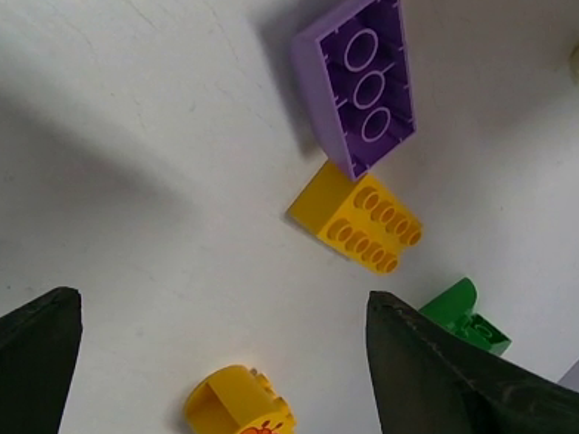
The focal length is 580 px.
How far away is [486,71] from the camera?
0.878ft

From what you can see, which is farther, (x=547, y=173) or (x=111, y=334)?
(x=547, y=173)

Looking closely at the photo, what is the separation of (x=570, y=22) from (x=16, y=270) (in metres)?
0.269

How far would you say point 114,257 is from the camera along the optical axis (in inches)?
7.53

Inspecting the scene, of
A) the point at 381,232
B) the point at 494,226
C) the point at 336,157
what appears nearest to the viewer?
the point at 336,157

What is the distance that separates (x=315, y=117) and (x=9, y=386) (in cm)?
13.5

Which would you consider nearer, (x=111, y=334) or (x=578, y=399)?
(x=578, y=399)

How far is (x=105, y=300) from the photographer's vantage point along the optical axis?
0.200 m

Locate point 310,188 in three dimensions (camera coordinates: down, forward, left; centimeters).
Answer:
(-1.1, 23.2, -0.8)

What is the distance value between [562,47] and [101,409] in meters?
0.274

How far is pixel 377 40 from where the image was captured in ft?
0.619

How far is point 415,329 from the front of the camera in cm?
11.3

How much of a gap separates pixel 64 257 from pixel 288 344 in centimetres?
14.8

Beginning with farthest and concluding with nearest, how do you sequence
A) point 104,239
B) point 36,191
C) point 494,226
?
point 494,226, point 104,239, point 36,191

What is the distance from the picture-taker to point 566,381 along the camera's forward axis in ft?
2.750

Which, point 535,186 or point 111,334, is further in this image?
point 535,186

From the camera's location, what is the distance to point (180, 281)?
21.9 cm

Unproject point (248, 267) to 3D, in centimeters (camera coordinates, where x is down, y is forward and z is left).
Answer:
(2.1, 24.0, 1.7)

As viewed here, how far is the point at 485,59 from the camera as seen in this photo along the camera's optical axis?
26.2cm

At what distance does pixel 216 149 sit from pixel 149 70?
39 millimetres

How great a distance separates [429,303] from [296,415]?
0.110 m

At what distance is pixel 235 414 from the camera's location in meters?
0.254

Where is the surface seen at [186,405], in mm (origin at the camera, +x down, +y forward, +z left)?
(89, 269, 49)
